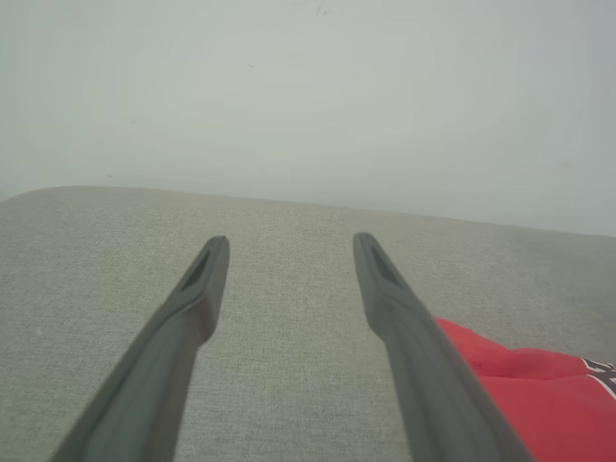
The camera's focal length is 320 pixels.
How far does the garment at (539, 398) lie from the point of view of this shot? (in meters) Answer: 0.212 m
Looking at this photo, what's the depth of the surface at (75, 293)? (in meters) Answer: 0.269 m
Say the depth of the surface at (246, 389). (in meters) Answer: 0.219 m
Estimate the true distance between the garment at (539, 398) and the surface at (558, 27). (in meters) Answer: 0.609 m
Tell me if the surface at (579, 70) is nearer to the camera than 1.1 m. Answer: yes
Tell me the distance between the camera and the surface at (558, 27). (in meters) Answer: 0.503 m
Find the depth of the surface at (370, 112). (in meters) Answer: 0.568 m
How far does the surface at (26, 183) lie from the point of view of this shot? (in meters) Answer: 0.623 m
